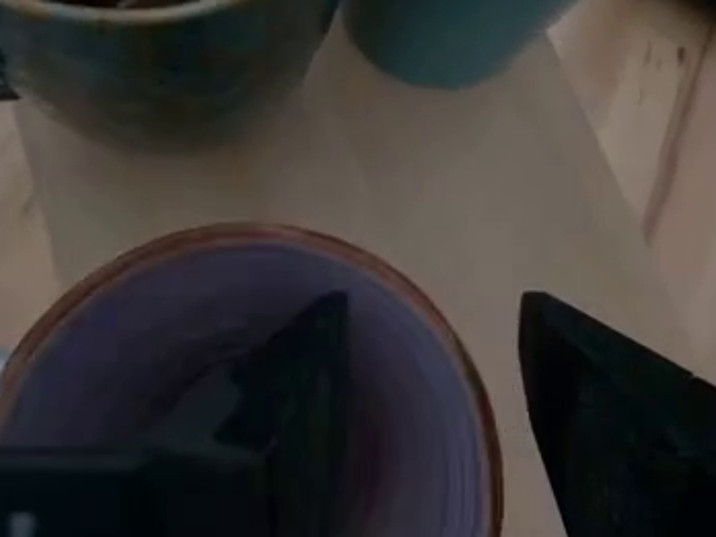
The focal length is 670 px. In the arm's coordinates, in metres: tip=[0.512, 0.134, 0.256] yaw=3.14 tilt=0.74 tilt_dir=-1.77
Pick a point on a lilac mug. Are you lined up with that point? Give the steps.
Lilac mug: pixel (180, 313)
Spot straight below the gripper: (438, 335)
Error right in the picture ≈ -0.044 m
Error up in the picture ≈ 0.005 m
Picture right, in the arm's axes = (cos(yaw), sin(yaw)) = (cos(3.14), sin(3.14)) = (-1.000, 0.002)
Picture up, in the arm's axes = (-sin(yaw), cos(yaw)) = (-0.002, -1.000)
Move = error right × picture right + error up × picture up = -0.044 × (-1.000, 0.002) + 0.005 × (-0.002, -1.000) = (0.044, -0.005) m
New position = tip + move = (0.512, 0.134) + (0.044, -0.005) = (0.556, 0.129) m
Distance to move = √(0.044² + (-0.005)²) = 0.044 m
Lined up (within 0.02 m)? 0.044 ≥ 0.02, so no
